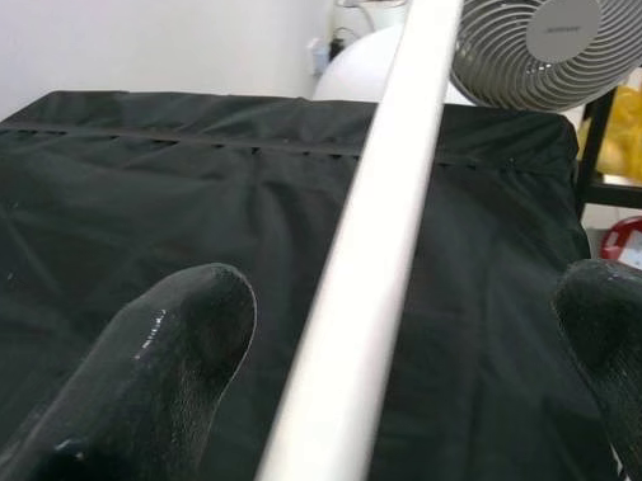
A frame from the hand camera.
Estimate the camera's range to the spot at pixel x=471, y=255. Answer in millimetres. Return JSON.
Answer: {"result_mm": 346}
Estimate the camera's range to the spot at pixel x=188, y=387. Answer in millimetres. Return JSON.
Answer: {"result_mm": 74}
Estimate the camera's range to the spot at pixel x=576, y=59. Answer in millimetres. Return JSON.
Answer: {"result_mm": 525}
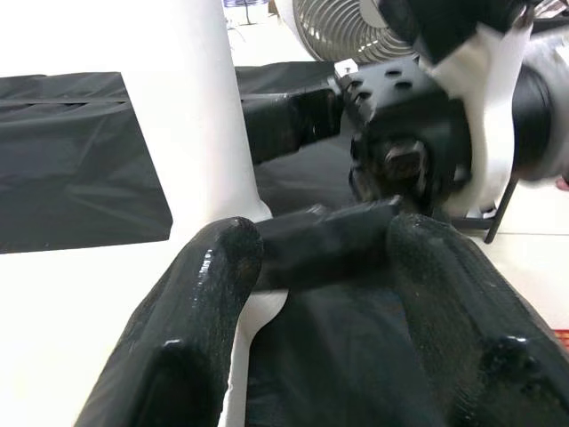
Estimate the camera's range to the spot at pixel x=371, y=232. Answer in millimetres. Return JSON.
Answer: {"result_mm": 103}
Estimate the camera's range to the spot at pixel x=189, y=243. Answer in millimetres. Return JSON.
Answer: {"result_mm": 78}
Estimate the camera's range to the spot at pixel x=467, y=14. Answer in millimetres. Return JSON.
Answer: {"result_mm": 89}
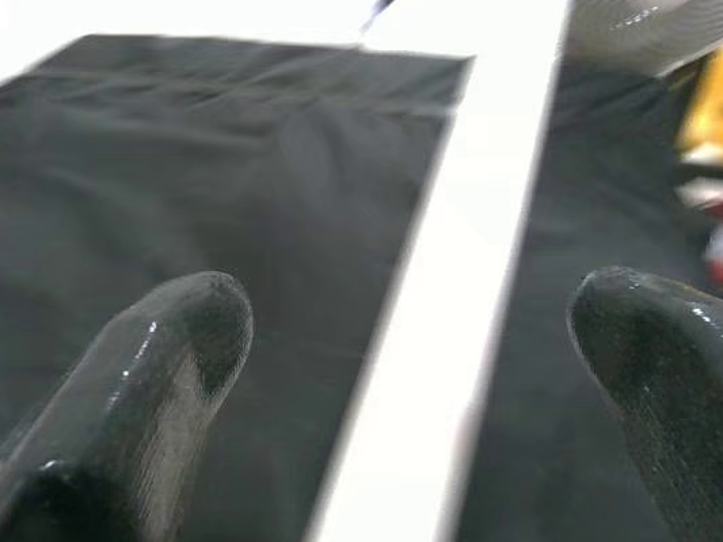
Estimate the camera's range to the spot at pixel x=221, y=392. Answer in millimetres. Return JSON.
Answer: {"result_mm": 94}
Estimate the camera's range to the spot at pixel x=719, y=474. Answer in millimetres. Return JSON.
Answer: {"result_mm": 65}
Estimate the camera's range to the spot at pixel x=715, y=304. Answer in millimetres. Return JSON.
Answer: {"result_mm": 74}
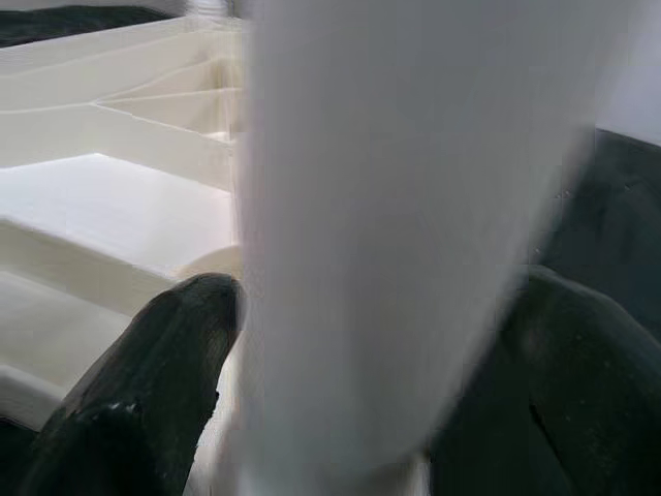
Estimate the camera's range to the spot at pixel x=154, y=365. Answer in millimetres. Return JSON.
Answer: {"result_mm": 63}
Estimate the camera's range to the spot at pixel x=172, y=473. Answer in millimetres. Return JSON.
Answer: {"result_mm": 62}
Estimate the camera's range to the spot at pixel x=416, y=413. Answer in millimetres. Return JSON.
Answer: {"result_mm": 76}
